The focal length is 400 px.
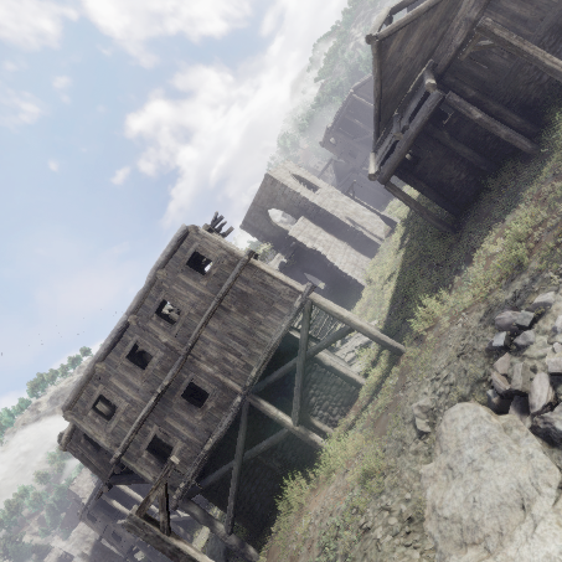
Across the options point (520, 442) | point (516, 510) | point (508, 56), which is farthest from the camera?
point (508, 56)

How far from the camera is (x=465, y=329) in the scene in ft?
39.7

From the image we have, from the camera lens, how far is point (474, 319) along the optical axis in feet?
39.2

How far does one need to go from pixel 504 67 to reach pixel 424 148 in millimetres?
4407

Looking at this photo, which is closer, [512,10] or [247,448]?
[512,10]

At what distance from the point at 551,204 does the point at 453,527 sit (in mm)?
9089

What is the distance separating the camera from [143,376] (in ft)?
53.6

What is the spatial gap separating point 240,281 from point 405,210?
2272cm

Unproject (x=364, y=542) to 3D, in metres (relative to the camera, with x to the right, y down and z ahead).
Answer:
(1.93, 5.98, 9.69)

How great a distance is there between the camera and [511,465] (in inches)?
288

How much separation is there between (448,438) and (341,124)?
43183 mm

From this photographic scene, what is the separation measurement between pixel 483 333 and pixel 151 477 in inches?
519

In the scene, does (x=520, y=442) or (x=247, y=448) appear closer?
(x=520, y=442)

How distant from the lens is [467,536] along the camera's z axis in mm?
7447

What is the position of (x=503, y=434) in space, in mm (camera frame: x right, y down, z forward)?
(4396, 3002, 8061)

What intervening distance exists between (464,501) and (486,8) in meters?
16.5

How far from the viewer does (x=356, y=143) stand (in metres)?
44.9

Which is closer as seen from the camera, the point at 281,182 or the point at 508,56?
the point at 508,56

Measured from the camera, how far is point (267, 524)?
17525 mm

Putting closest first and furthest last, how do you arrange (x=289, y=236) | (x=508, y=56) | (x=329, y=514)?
(x=329, y=514)
(x=508, y=56)
(x=289, y=236)

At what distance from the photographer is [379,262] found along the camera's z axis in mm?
30694

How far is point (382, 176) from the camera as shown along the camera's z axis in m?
17.6

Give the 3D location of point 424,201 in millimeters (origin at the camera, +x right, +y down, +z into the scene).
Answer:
(10297, -5759, 27803)
